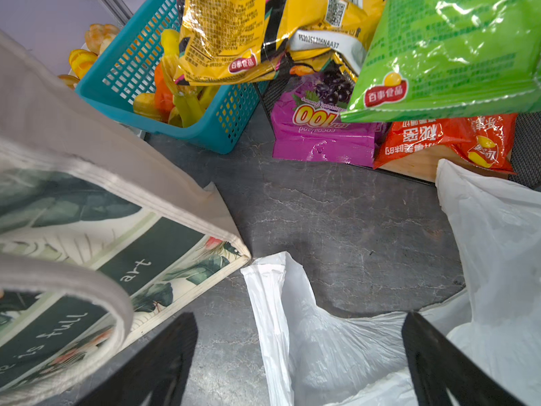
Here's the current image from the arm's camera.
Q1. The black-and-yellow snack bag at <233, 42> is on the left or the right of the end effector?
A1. Left.

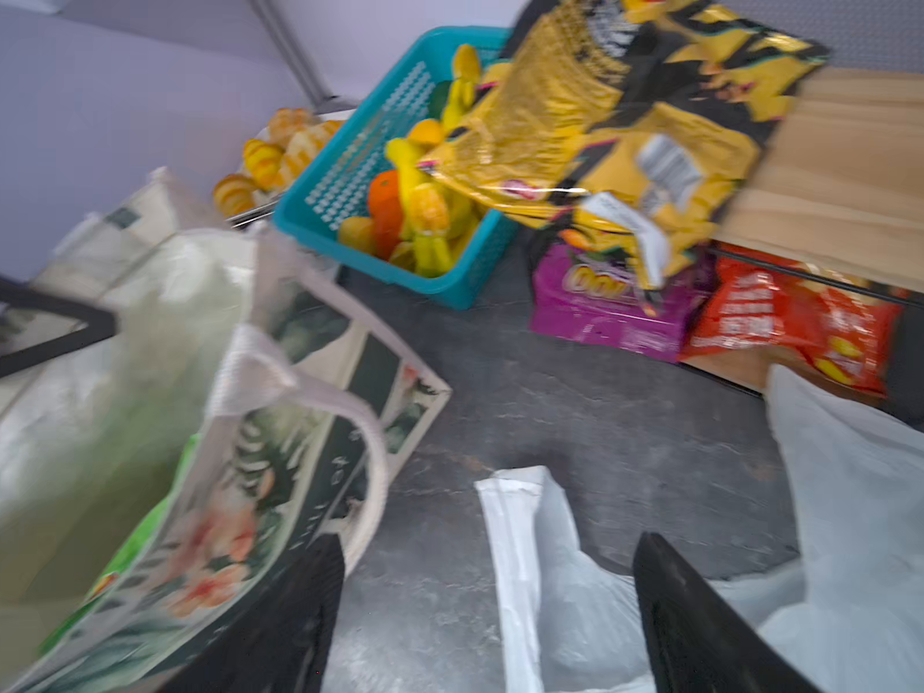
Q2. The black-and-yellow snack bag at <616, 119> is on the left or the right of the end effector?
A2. Right.

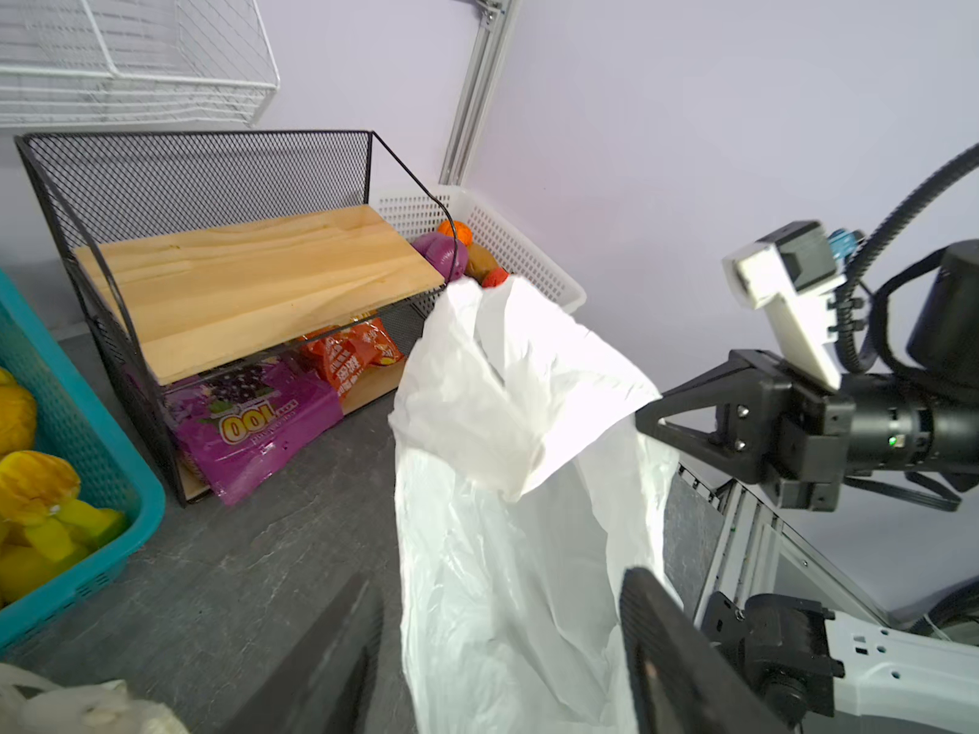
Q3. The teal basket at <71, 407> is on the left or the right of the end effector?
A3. Left.

